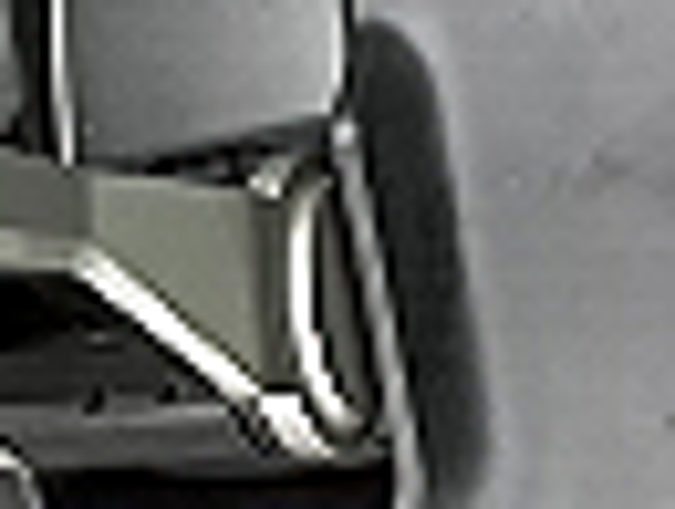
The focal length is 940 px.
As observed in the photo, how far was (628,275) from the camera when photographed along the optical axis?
0.364 m

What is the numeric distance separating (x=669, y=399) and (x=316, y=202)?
6.10 inches

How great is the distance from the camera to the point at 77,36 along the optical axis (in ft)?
1.681

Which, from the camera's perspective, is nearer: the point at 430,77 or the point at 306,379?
the point at 306,379

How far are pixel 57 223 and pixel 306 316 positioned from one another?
0.107m

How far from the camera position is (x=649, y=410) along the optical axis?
14.36 inches

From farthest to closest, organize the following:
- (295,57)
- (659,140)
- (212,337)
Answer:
(295,57)
(659,140)
(212,337)

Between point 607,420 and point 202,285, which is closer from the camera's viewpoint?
point 202,285

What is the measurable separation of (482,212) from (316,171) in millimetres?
71

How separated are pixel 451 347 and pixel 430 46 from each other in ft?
0.410

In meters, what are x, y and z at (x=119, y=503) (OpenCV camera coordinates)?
(-0.109, 0.125, 0.475)

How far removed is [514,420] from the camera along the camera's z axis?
15.05 inches

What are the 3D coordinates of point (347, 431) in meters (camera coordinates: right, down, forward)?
(0.004, 0.066, 0.353)

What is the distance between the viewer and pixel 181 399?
339mm

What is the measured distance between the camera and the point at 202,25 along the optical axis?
0.476 metres

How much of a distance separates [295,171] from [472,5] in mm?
102

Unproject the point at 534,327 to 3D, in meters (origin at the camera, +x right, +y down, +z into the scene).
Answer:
(0.079, 0.029, 0.377)

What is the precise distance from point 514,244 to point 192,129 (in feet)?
0.603

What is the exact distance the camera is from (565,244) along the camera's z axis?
371 millimetres

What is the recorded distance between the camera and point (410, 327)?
0.393 metres

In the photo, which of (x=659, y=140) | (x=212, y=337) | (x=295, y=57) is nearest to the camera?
(x=212, y=337)

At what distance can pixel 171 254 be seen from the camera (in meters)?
0.306

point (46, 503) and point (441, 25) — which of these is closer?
point (441, 25)
